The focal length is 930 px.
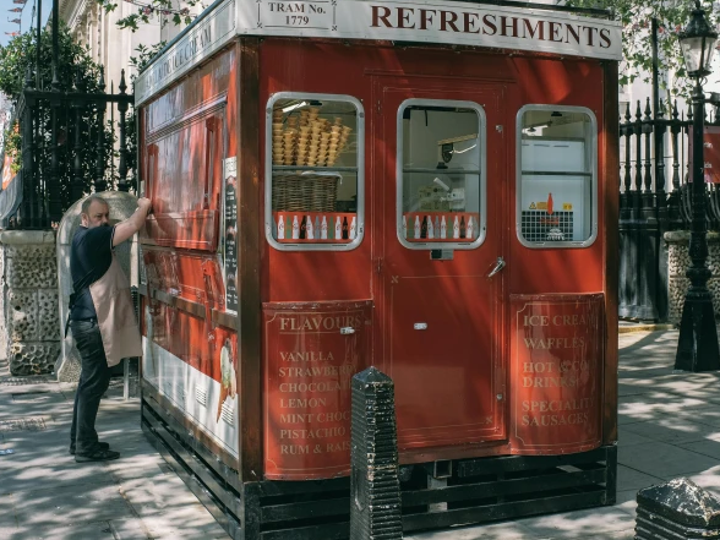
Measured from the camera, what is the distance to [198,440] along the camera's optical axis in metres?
5.95

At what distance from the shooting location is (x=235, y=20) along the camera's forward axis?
502 cm

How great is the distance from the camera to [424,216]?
5.47m

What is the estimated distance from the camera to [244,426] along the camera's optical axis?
5.07 metres

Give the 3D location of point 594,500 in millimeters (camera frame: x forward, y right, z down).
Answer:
(5863, 1472, 1445)

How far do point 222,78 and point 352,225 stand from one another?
1153 mm

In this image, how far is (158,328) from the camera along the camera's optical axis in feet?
23.9

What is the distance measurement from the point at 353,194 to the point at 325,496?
173 cm

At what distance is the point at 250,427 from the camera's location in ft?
16.7

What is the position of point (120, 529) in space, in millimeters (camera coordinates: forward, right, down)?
(5547, -1411, 1530)

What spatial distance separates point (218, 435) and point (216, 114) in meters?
1.91

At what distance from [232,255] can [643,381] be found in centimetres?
682

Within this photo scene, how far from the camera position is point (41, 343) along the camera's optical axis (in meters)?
10.9

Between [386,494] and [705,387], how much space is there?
6846mm

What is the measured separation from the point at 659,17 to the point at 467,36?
42.4 ft

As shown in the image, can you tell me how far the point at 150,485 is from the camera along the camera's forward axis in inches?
256

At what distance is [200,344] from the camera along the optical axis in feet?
19.7

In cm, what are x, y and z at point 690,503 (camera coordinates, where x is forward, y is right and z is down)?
(280, 99, 70)
